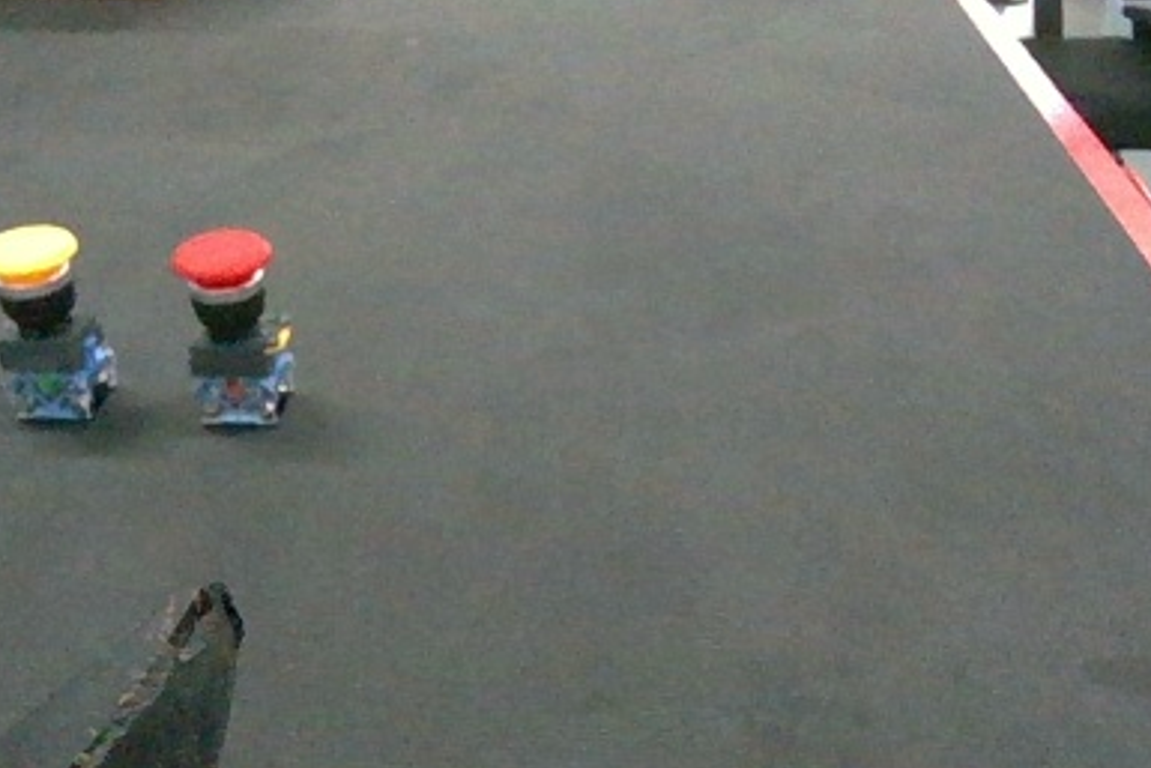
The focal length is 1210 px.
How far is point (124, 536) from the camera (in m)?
0.449
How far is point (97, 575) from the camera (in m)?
0.430
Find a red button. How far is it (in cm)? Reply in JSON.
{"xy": [216, 258], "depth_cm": 47.5}
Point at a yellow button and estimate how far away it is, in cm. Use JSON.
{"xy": [31, 252], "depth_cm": 47.7}
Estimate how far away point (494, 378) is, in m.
0.552
